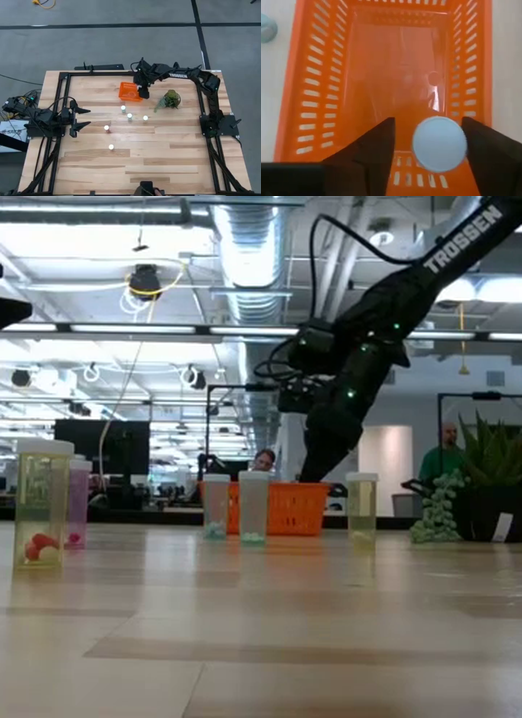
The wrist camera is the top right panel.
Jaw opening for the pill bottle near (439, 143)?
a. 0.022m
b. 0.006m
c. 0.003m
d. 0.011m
a
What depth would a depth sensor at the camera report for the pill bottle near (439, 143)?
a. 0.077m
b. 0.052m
a
